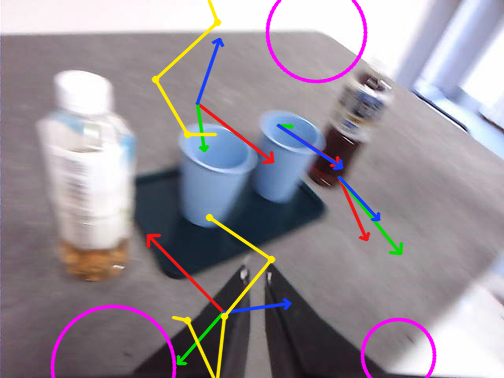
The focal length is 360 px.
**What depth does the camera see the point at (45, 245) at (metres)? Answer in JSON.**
{"estimate_m": 0.388}

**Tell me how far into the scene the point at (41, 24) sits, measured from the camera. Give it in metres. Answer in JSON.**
{"estimate_m": 0.669}

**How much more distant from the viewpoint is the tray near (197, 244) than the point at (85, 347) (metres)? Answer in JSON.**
{"estimate_m": 0.111}

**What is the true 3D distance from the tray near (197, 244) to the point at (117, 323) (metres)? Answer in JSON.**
{"estimate_m": 0.127}

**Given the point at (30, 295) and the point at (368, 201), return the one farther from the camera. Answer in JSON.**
{"estimate": "point at (368, 201)"}

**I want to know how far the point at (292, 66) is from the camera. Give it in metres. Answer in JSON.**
{"estimate_m": 0.908}

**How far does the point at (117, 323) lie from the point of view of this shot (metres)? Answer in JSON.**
{"estimate_m": 0.353}

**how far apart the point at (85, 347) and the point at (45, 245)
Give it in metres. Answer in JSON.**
{"estimate_m": 0.125}

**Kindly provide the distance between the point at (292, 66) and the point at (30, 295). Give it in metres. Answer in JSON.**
{"estimate_m": 0.761}

